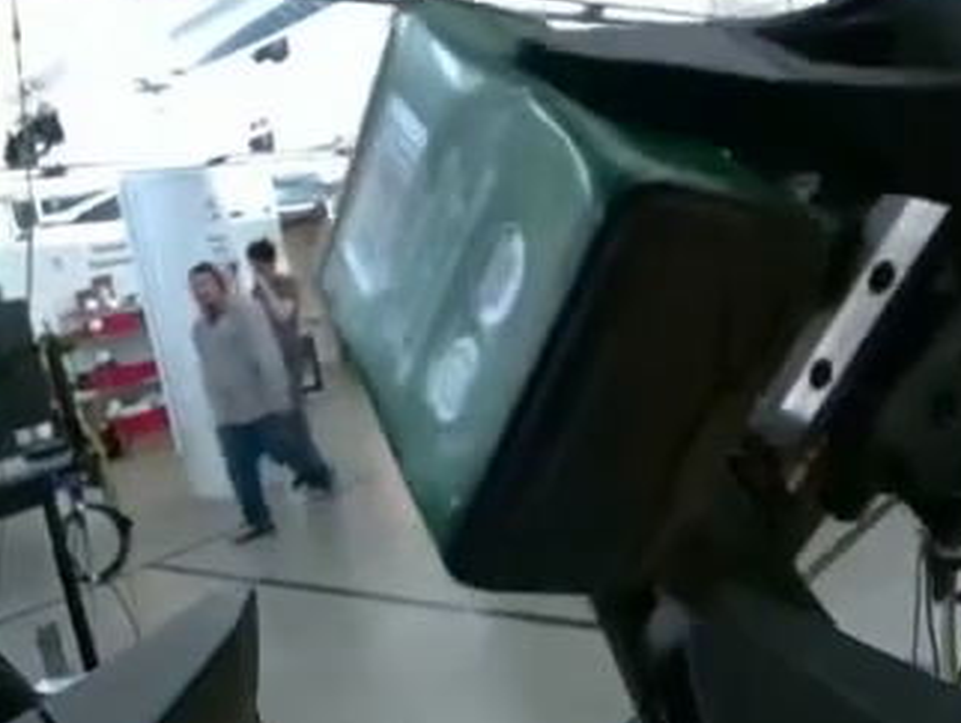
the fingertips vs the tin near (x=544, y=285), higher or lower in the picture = lower
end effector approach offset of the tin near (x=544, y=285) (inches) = 0.7
